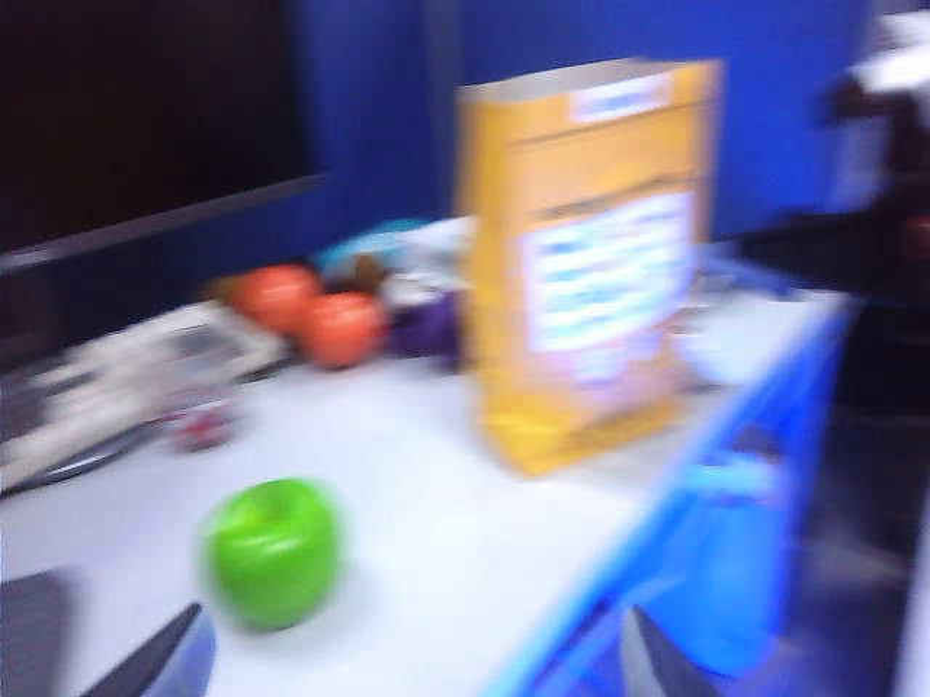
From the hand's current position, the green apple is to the left.
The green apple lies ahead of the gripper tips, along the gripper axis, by 20.6 cm.
